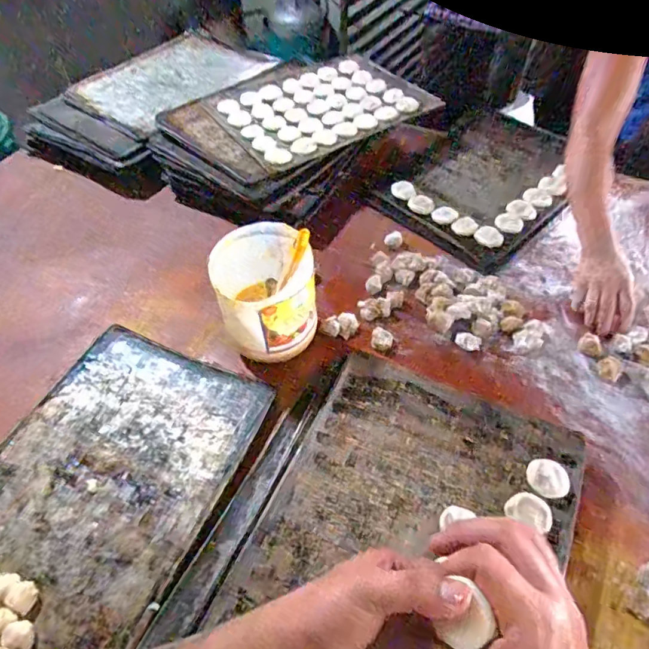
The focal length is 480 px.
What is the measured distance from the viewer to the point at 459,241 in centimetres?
91.1

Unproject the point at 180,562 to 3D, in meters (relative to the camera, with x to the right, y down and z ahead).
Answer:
(-0.176, 0.291, 0.583)

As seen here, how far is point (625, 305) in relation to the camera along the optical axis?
736 mm

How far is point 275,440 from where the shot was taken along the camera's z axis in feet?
2.191

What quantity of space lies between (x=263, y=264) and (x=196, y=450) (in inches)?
11.52

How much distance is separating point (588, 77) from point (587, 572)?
78.4 centimetres

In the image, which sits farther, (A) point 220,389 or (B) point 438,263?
(B) point 438,263

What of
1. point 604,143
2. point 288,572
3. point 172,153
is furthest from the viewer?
point 172,153

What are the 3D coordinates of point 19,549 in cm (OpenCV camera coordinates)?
(-38.3, 28.2, 59.7)

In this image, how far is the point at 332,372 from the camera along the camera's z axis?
28.24 inches

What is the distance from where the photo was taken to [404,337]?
778 millimetres

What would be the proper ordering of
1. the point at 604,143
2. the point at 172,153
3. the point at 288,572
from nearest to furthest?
the point at 288,572 → the point at 604,143 → the point at 172,153

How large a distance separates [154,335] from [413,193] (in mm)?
576

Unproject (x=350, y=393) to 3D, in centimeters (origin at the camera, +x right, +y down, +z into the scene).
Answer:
(3.7, 9.8, 67.8)

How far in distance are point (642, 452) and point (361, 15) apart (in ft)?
6.423

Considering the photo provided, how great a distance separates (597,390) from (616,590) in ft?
0.887

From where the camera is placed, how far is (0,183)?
1.102 meters

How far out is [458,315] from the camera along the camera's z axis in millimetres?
779

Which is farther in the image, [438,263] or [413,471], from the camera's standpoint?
[438,263]

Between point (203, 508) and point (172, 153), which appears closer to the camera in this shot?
point (203, 508)

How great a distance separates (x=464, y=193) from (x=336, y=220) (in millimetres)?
278

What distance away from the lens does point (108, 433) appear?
69.6 cm

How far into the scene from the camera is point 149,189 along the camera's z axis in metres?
1.064
